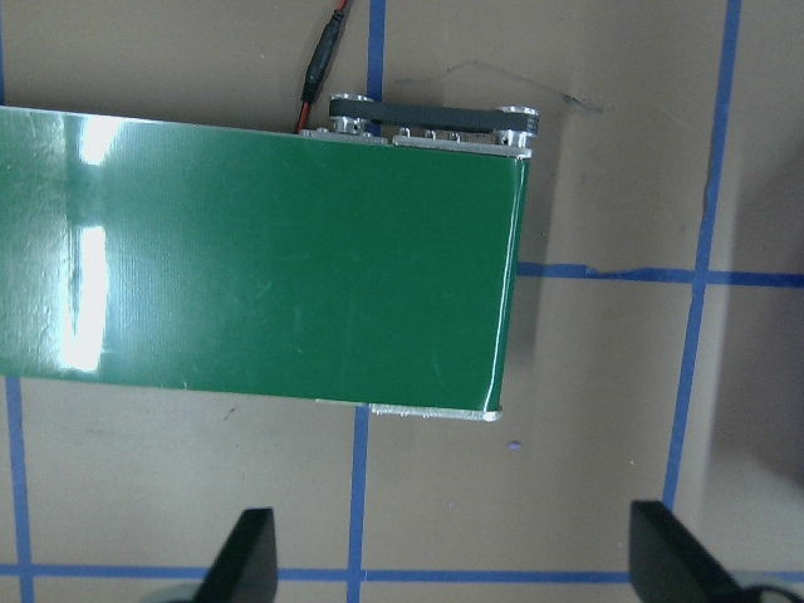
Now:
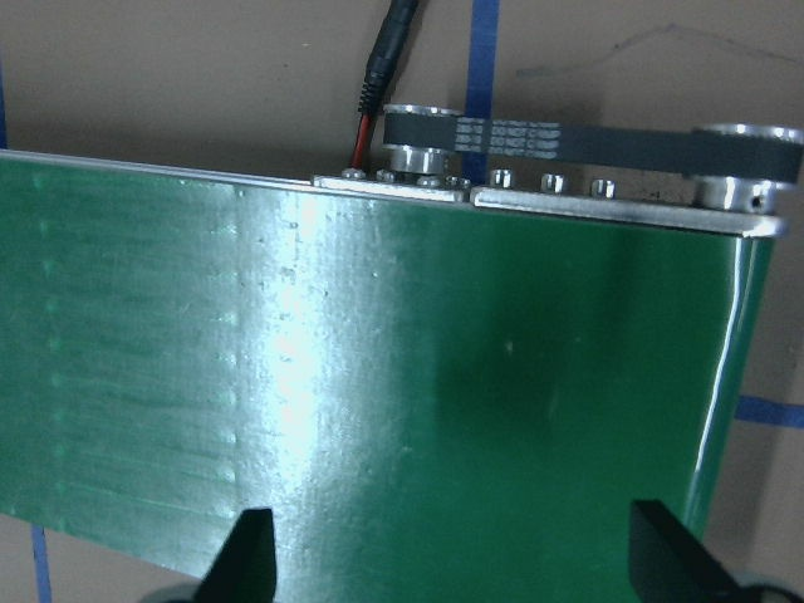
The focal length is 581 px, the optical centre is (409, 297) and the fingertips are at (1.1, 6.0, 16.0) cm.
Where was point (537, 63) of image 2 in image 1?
[406, 77]
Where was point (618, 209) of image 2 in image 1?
[463, 145]
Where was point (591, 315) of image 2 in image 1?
[451, 198]
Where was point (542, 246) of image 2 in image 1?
[428, 164]
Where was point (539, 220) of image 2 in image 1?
[426, 151]
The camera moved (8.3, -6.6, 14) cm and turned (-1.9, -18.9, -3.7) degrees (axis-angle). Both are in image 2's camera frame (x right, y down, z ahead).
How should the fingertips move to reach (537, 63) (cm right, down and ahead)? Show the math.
Same point in image 1: (406, 77)
Lens distortion: small
Corrected for the turn = (406, 77) rotated by (1.9, 18.9, 3.7) degrees = (622, 47)
Parallax in x = 622 - 537 = 85 px
Pixels from centre = 622 - 409 = 213 px
Depth = (focal length * move right - pixels from centre * move ahead) / parallax = (581 * 8.3 - 213 * 14) / 85 = (4822.3 - 2982) / 85 = 1840.3 / 85 = 21.7 cm
Right of the camera = (x - centre x) * depth / focal length = (537 - 409) * 21.7 / 581 = 4.8 cm
Down from the camera = (y - centre y) * depth / focal length = (63 - 297) * 21.7 / 581 = -8.7 cm
Offset = (right, down, depth) - fingertips = (4.8, -8.7, 21.7) - (1.1, 6.0, 16.0) = (3.7, -14.7, 5.7) cm
Between the fingers? no
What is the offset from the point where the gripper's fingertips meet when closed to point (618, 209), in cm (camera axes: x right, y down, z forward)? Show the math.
Same point in image 1: (463, 145)
Lens distortion: small
Corrected for the turn = (463, 145) rotated by (1.9, 18.9, 3.7) degrees = (684, 119)
Parallax in y = 119 - 209 = -90 px
Pixels from centre = 119 - 297 = -178 px
Depth = (focal length * move down - pixels from centre * move ahead) / parallax = (581 * (-6.6) - (-178) * 14) / (-90) = (-3834.6 - (-2492)) / (-90) = -1342.6 / (-90) = 14.9 cm
Right of the camera = (x - centre x) * depth / focal length = (618 - 409) * 14.9 / 581 = 5.4 cm
Down from the camera = (y - centre y) * depth / focal length = (209 - 297) * 14.9 / 581 = -2.3 cm
Offset = (right, down, depth) - fingertips = (5.4, -2.3, 14.9) - (1.1, 6.0, 16.0) = (4.3, -8.3, -1.1) cm
Between the fingers? no
